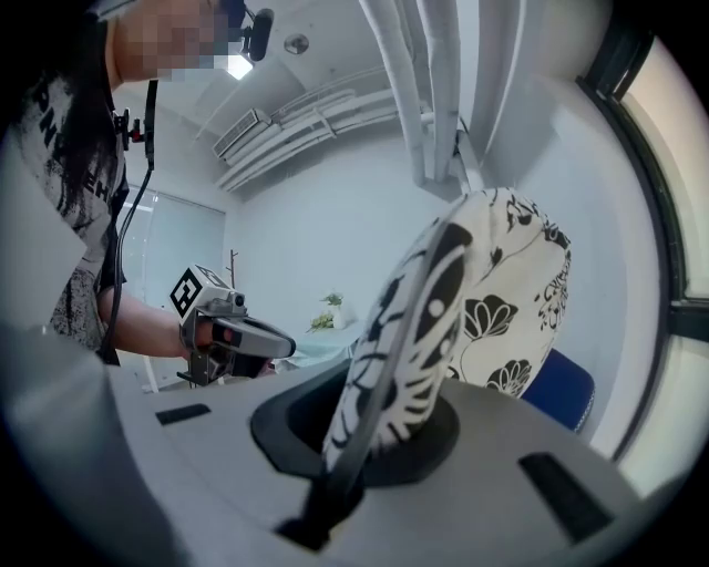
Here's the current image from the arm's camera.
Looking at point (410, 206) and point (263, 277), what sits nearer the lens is point (410, 206).
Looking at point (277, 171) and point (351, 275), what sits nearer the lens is point (351, 275).
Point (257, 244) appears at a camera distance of 227 cm.
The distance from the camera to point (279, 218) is 211 cm.
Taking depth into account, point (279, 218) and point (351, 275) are 136 cm apart.
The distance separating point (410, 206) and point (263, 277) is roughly 208 cm.
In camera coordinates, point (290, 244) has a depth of 200 cm.
